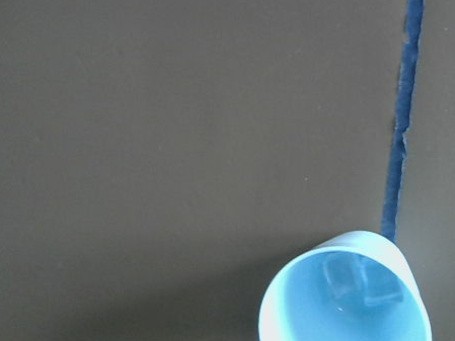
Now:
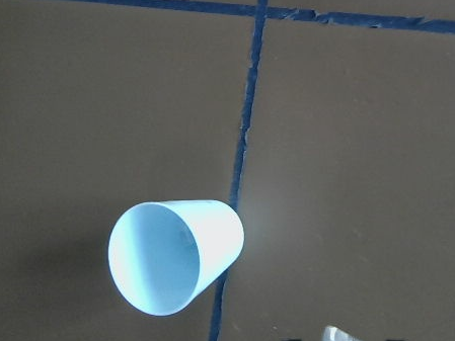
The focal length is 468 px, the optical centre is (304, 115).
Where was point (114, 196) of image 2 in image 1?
[202, 231]
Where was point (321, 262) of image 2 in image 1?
out of view
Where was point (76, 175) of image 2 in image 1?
[142, 205]
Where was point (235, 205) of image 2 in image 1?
[393, 236]
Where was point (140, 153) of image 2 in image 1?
[240, 169]
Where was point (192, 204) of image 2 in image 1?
[366, 244]
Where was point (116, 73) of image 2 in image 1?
[196, 60]
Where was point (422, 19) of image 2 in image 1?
out of view
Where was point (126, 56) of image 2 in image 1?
[210, 36]
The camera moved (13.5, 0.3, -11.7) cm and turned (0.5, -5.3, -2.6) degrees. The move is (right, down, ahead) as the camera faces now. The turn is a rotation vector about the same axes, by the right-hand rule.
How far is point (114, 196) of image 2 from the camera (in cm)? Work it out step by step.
Match in image 1: (202, 231)
Lens distortion: small
With the camera's turn undone = (202, 231) rotated by (-0.5, 5.3, 2.6) degrees = (241, 230)
Shift in x = 241 - 114 = 127 px
Pixels from centre = 241 - 304 = -63 px
Depth = (focal length · move right - pixels from centre · move ahead) / shift = (468 · 13.5 - (-63) · (-11.7)) / 127 = (6318 - 737.1) / 127 = 5580.9 / 127 = 43.9 cm
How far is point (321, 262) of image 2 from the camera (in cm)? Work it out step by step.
Match in image 1: out of view, so can't triangulate
Depth ≈ 36.9 cm
